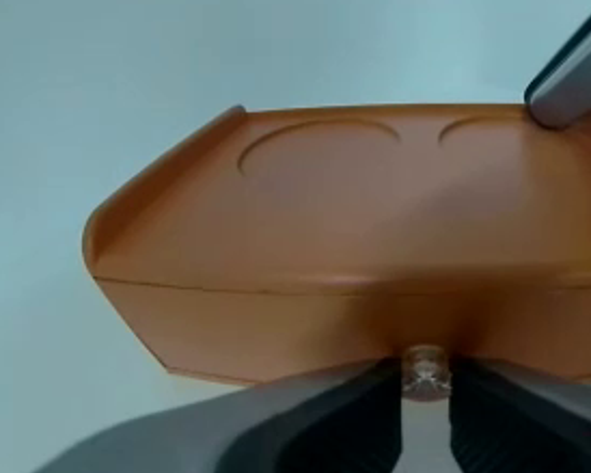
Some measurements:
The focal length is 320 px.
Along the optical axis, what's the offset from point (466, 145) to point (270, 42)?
My estimate is 8.0 inches.

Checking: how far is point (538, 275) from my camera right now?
Around 3.1 inches.

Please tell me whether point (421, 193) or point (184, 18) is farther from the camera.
Point (184, 18) is deeper.

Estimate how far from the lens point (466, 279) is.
Its depth is about 3.4 inches.

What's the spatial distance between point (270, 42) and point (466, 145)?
Somewhere around 11.1 inches.

